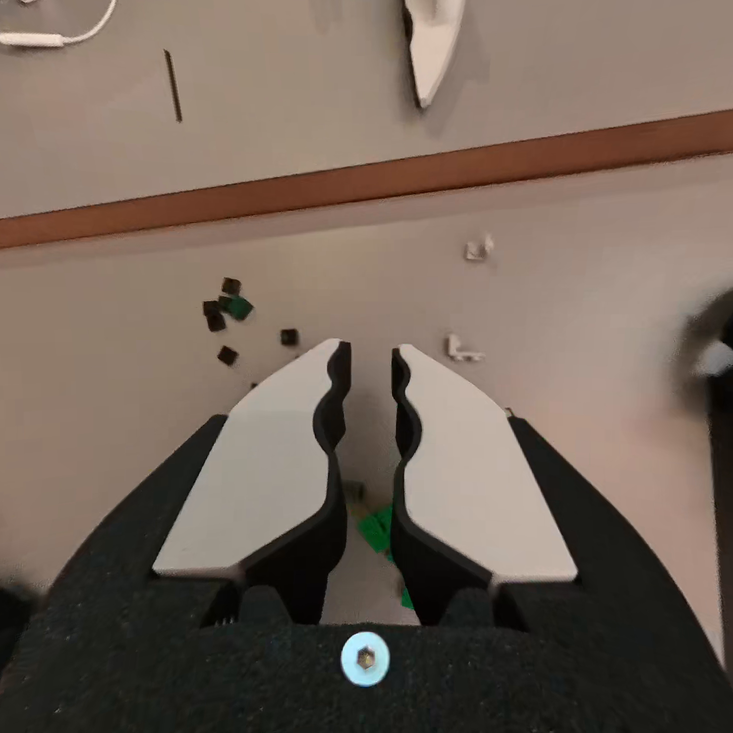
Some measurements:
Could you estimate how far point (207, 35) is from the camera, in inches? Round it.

8 inches

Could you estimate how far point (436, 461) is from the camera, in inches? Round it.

3 inches

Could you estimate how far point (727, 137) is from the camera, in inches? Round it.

7 inches

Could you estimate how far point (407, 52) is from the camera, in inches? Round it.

7 inches

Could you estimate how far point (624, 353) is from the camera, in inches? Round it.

7 inches

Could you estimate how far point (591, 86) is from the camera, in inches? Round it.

7 inches

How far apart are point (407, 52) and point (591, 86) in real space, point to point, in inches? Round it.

3 inches

